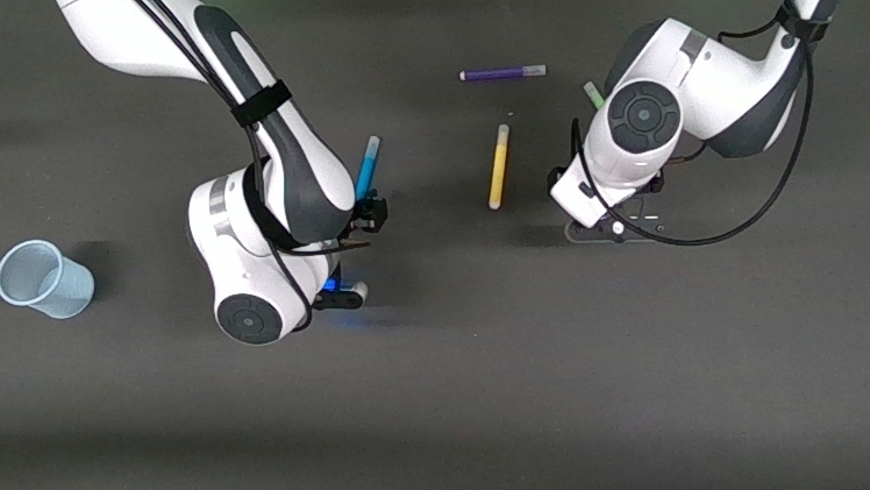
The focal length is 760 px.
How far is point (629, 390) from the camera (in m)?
1.006
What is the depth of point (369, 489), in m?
0.981
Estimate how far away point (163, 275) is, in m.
1.085
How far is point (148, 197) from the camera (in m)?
1.127
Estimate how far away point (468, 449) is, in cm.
98.9
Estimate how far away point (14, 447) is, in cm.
100.9
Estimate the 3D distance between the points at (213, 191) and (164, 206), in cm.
39.1
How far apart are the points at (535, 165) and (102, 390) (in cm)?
67.7
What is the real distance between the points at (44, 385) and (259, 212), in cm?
52.8
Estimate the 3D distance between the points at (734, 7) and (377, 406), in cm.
81.4
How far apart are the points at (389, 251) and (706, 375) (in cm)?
46.2
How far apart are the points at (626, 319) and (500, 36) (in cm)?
47.6
